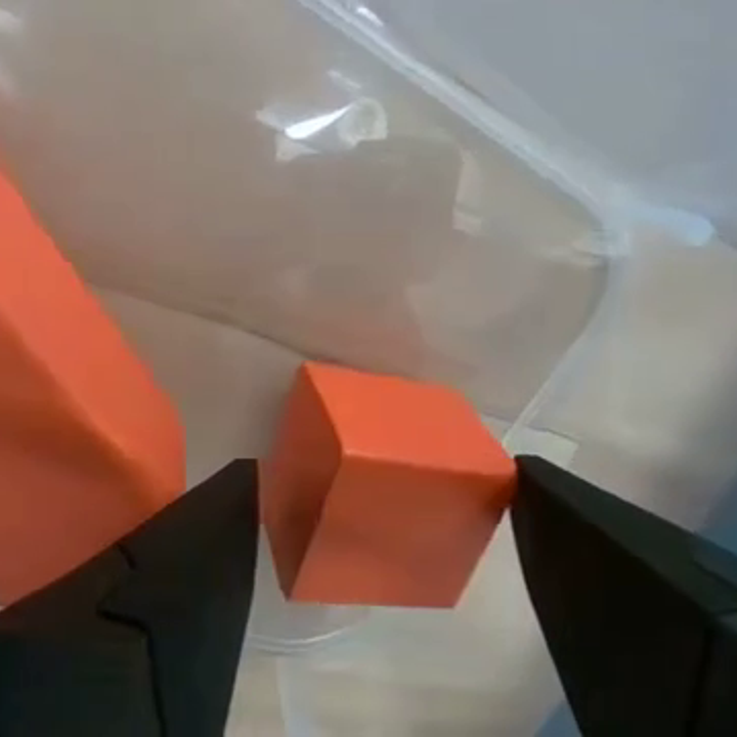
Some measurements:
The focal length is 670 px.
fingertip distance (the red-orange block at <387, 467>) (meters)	0.012
